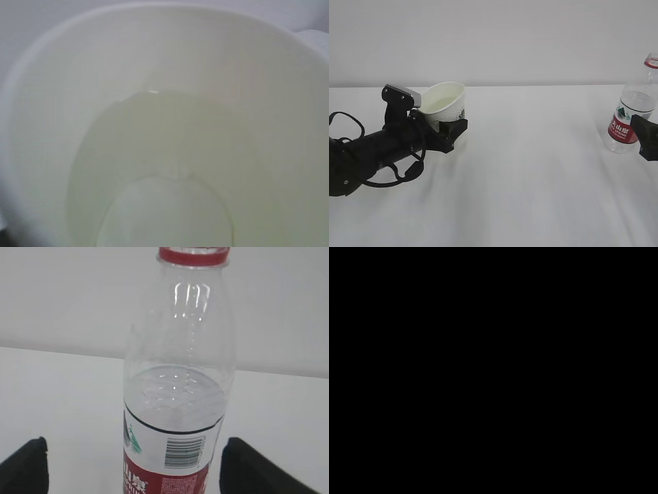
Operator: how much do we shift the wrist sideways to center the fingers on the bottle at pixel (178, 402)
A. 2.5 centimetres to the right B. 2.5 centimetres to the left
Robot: A
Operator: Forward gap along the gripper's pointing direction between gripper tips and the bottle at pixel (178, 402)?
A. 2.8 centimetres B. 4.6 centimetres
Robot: B
